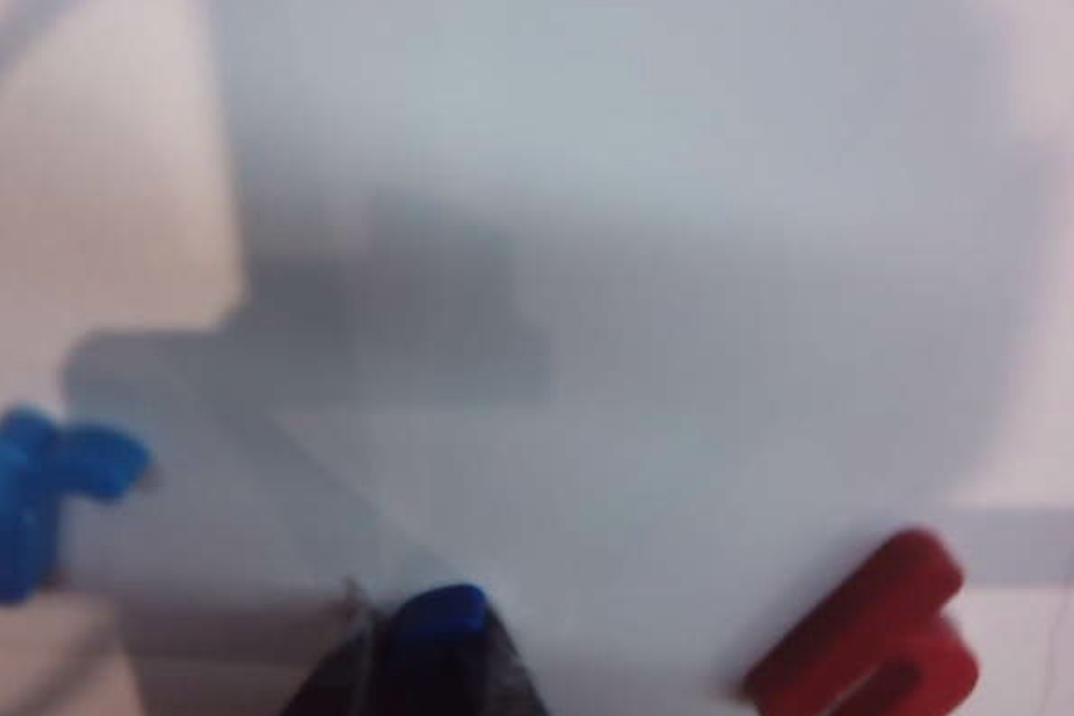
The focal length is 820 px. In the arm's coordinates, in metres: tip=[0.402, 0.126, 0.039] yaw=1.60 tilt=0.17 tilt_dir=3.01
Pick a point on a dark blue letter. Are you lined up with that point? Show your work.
Dark blue letter: pixel (440, 613)
Going straight down, the gripper lands at: (425, 631)
Offset right in the image ≈ 0.002 m
Offset up in the image ≈ 0.003 m
Image right, in the arm's axes = (cos(yaw), sin(yaw)) = (cos(1.60), sin(1.60)) = (-0.029, 1.000)
Image up, in the arm's axes = (-sin(yaw), cos(yaw)) = (-1.000, -0.029)
Move = offset right · image right + offset up · image up = 0.002 · (-0.029, 1.000) + 0.003 · (-1.000, -0.029) = (-0.003, 0.002) m
Target = tip + move = (0.402, 0.126) + (-0.003, 0.002) = (0.399, 0.128) m
Distance to move = √((-0.003)² + 0.002²) = 0.004 m
Lined up (within 0.02 m)? 0.004 < 0.02, so yes
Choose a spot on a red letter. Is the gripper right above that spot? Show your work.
Red letter: pixel (865, 649)
Going straight down, the gripper lands at: (425, 631)
Offset right in the image ≈ 0.051 m
Offset up in the image ≈ -0.001 m
Image right, in the arm's axes = (cos(yaw), sin(yaw)) = (cos(1.60), sin(1.60)) = (-0.029, 1.000)
Image up, in the arm's axes = (-sin(yaw), cos(yaw)) = (-1.000, -0.029)
Move = offset right · image right + offset up · image up = 0.051 · (-0.029, 1.000) + (-0.001) · (-1.000, -0.029) = (0.000, 0.051) m
Target = tip + move = (0.402, 0.126) + (0.000, 0.051) = (0.402, 0.177) m
Distance to move = √(0.000² + 0.051²) = 0.051 m
Lined up (within 0.02 m)? 0.051 ≥ 0.02, so no
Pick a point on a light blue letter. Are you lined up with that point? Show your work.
Light blue letter: pixel (29, 486)
Going straight down, the gripper lands at: (425, 631)
Offset right in the image ≈ -0.038 m
Offset up in the image ≈ 0.022 m
Image right, in the arm's axes = (cos(yaw), sin(yaw)) = (cos(1.60), sin(1.60)) = (-0.029, 1.000)
Image up, in the arm's axes = (-sin(yaw), cos(yaw)) = (-1.000, -0.029)
Move = offset right · image right + offset up · image up = -0.038 · (-0.029, 1.000) + 0.022 · (-1.000, -0.029) = (-0.021, -0.039) m
Target = tip + move = (0.402, 0.126) + (-0.021, -0.039) = (0.381, 0.087) m
Distance to move = √((-0.021)² + (-0.039)²) = 0.044 m
Lined up (within 0.02 m)? 0.044 ≥ 0.02, so no
